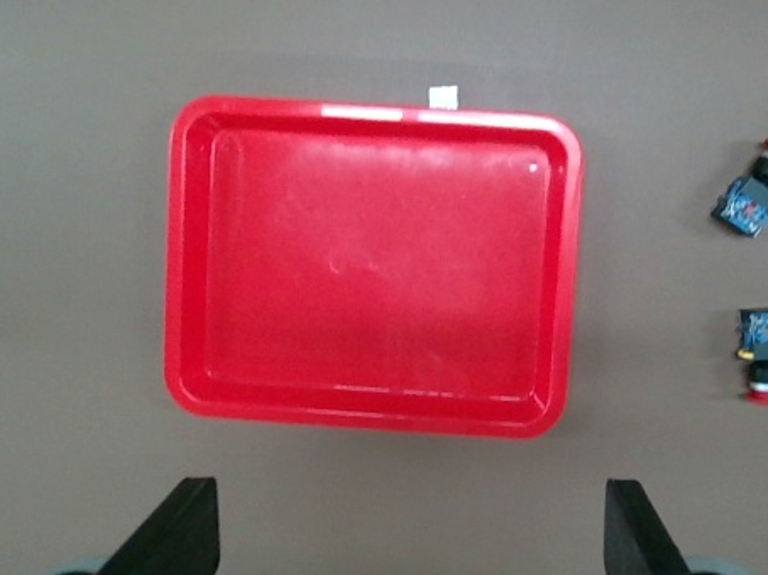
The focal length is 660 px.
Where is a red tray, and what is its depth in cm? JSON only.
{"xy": [374, 264], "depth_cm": 56.2}
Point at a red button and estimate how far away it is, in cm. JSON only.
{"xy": [755, 191], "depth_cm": 53.1}
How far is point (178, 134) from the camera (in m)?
0.525
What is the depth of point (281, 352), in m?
0.573
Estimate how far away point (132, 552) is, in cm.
11.7
